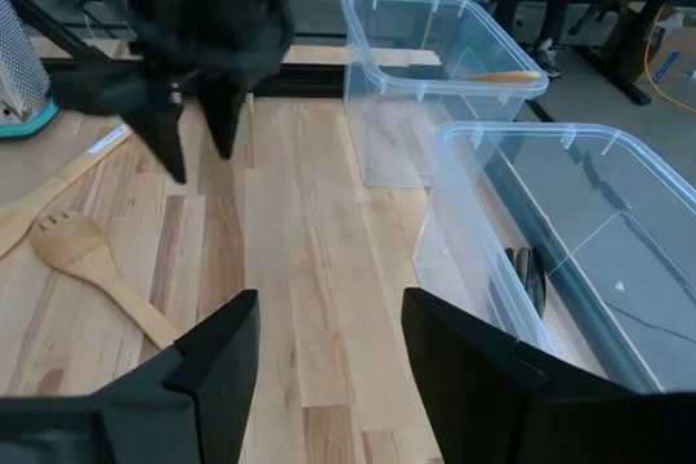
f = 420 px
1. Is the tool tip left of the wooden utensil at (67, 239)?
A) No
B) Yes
A
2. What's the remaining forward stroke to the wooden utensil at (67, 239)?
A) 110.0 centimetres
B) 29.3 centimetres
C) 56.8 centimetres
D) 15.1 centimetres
B
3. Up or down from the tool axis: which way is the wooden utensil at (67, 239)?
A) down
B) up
A
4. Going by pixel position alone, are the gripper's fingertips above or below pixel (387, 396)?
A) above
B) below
A
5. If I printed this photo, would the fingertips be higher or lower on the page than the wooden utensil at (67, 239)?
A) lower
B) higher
A
